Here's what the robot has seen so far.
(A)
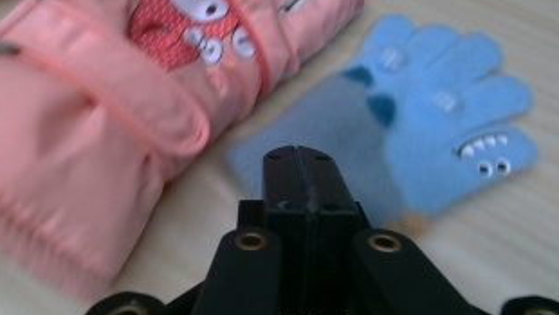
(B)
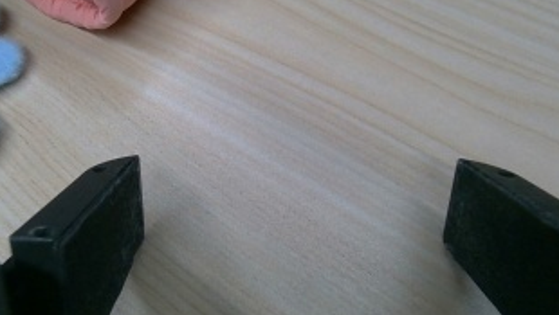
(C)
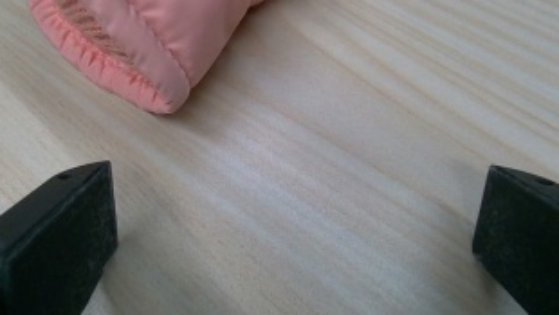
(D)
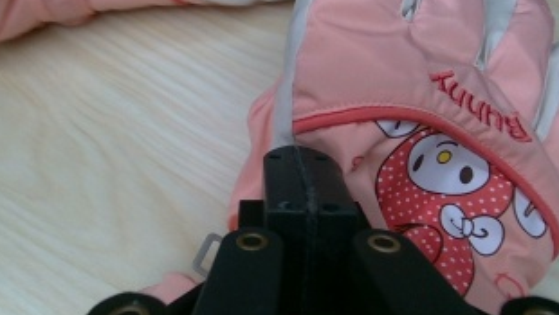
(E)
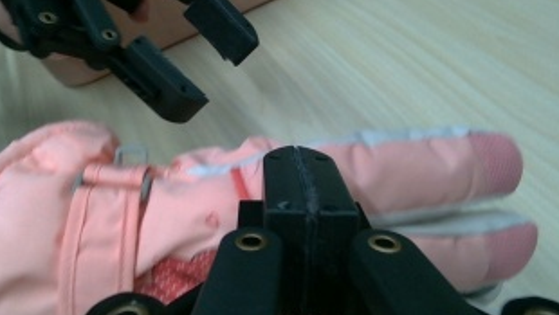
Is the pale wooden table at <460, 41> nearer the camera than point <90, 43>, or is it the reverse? Point <90, 43>
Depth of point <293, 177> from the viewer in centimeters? 9.2 centimetres
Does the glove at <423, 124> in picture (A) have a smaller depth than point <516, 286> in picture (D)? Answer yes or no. No
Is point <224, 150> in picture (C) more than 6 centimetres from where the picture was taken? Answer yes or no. Yes
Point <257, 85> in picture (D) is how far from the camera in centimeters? 15.8 centimetres
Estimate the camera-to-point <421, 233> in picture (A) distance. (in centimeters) 14.5 centimetres
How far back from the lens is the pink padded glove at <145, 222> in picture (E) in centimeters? 11.4 centimetres
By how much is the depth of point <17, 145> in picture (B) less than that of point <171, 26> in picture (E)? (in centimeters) 19.5 centimetres
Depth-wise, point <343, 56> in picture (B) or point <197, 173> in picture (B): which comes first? Point <197, 173> in picture (B)
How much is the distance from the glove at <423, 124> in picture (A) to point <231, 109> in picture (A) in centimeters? 7.8 centimetres
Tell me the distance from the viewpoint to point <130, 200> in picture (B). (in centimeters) 8.3 centimetres
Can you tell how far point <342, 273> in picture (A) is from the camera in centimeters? 7.9 centimetres
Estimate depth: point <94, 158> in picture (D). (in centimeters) 14.7 centimetres
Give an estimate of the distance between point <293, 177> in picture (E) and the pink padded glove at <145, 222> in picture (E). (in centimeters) 5.0 centimetres
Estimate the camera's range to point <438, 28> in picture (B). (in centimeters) 14.3 centimetres
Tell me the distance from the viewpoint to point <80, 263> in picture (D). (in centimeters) 13.2 centimetres
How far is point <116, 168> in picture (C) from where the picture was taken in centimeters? 10.7 centimetres
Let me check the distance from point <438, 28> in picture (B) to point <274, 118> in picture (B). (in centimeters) 7.1 centimetres
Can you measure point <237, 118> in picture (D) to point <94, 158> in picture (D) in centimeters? 5.7 centimetres
